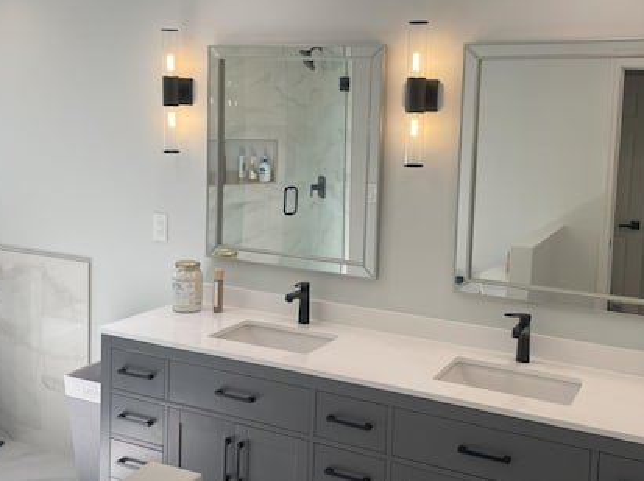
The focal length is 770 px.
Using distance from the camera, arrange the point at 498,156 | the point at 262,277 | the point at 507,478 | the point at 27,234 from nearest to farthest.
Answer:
the point at 507,478
the point at 498,156
the point at 262,277
the point at 27,234

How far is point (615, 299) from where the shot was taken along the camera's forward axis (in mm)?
2669

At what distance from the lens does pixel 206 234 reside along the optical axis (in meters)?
3.47

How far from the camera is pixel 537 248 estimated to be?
110 inches

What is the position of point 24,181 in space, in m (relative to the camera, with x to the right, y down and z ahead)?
(-1.53, -0.31, 3.99)

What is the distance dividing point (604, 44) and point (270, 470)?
189cm

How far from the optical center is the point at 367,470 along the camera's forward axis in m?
2.62

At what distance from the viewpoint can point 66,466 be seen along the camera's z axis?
3969 millimetres

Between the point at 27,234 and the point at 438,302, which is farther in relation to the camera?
the point at 27,234

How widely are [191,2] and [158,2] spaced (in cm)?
18

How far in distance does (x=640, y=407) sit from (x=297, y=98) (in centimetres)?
174

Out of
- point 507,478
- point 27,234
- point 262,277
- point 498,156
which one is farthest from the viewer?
point 27,234

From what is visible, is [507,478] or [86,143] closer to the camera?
[507,478]

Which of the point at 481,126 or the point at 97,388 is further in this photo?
the point at 97,388

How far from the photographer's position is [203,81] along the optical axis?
3.40 meters

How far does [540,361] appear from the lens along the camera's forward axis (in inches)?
110

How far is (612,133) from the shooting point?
2.59m

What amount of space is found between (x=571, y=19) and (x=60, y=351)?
9.59 feet

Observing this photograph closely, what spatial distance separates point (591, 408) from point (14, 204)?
9.94 feet

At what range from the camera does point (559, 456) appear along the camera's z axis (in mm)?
2293

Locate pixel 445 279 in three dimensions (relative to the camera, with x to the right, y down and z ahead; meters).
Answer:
(0.47, 0.15, 2.97)

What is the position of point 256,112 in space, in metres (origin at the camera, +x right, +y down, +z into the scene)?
(-0.28, -0.55, 3.29)

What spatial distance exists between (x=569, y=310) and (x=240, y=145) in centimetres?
153
